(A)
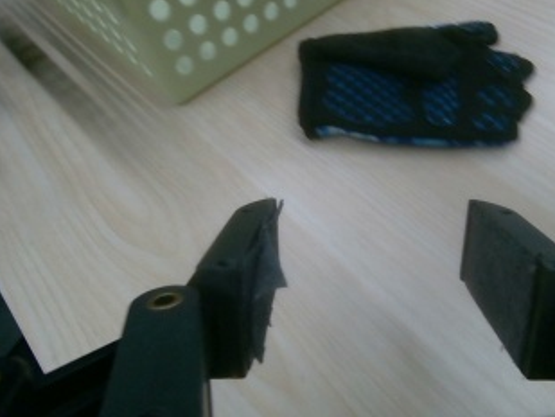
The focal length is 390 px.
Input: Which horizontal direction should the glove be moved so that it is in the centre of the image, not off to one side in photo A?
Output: left
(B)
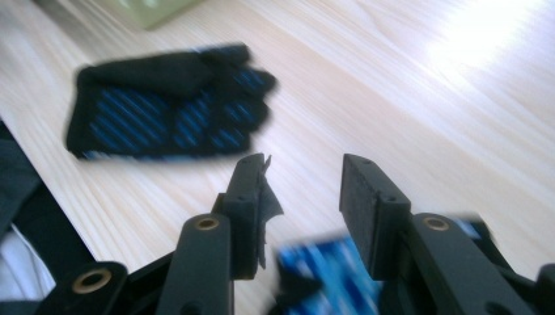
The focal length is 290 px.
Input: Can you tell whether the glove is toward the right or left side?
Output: left
